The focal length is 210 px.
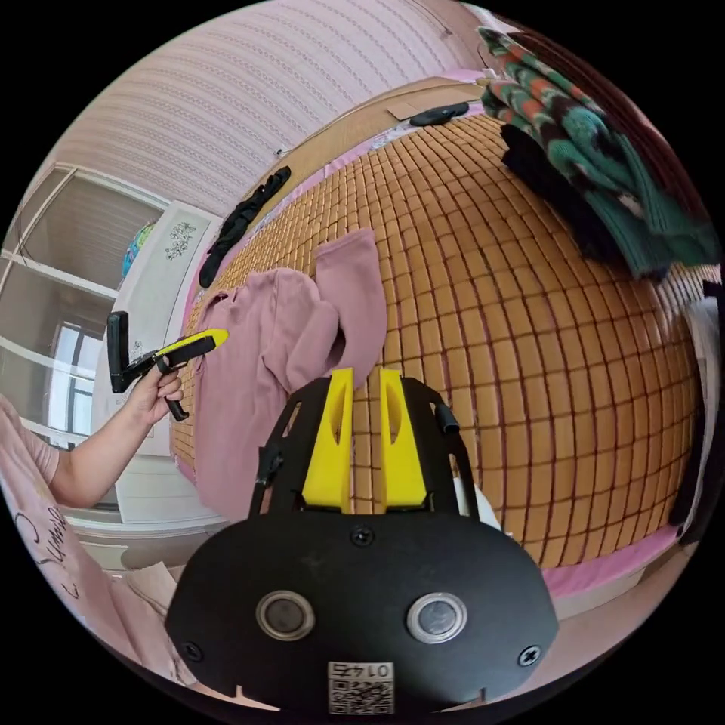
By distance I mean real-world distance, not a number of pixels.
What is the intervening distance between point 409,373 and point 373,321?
0.276 feet

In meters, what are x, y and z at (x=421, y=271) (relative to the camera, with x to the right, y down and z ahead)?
(0.073, -0.127, 0.252)

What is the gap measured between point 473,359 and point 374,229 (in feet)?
0.878

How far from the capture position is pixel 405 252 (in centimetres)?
27.1

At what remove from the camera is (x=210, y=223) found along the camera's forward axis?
1241 mm

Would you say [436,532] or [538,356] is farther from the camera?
[538,356]

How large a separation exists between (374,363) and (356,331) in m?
0.049

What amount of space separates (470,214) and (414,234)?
8.7cm

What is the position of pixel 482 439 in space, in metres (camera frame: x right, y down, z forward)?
(0.116, 0.070, 0.183)

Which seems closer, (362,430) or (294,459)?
(294,459)

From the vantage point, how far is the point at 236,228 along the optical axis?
2.443ft

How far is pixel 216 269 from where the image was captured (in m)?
0.859

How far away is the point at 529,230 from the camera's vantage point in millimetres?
176

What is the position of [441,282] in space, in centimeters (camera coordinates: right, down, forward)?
(9.3, -10.5, 23.4)

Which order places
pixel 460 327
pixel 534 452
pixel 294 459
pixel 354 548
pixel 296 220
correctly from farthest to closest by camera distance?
1. pixel 296 220
2. pixel 460 327
3. pixel 534 452
4. pixel 294 459
5. pixel 354 548

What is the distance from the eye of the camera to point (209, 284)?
0.878m

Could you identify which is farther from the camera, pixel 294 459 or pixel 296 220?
pixel 296 220

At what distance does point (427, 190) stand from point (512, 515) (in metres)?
0.456

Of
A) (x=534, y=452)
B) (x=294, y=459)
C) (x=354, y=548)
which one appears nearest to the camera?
(x=354, y=548)

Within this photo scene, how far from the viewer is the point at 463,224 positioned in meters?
0.226

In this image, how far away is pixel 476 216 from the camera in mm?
217

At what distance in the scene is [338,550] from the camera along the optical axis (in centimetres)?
4.0

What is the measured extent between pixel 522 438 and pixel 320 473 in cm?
19.5
